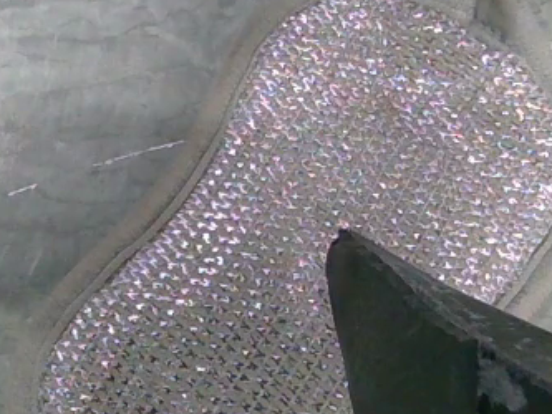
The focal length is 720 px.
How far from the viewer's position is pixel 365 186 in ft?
0.558

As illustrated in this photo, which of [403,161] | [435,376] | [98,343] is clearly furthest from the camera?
[403,161]

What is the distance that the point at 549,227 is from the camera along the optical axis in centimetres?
17.6

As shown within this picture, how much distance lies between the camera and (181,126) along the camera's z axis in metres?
0.182

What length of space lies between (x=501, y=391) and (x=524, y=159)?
0.335ft

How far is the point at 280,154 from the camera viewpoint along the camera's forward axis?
0.169 m

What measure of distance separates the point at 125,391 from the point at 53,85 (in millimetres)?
80

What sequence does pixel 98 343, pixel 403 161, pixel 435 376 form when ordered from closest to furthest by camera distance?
pixel 435 376 < pixel 98 343 < pixel 403 161

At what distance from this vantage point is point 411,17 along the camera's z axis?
0.175 meters

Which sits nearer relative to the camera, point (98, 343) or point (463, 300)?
point (463, 300)

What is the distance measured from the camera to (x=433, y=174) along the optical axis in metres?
0.172

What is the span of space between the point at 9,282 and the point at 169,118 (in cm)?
5.7

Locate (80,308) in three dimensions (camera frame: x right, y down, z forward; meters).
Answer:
(-0.043, 0.022, 0.154)

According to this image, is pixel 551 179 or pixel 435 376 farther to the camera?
pixel 551 179

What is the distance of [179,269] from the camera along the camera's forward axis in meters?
0.159

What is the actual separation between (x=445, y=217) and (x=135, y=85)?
82 millimetres

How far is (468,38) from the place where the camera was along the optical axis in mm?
175

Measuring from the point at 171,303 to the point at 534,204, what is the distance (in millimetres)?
86

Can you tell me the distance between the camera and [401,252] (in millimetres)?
169

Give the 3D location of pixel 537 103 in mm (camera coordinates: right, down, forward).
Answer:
(59, -24, 177)

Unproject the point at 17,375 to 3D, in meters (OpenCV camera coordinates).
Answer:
(-0.056, 0.036, 0.149)

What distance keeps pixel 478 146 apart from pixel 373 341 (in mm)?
67

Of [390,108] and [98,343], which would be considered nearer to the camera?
[98,343]
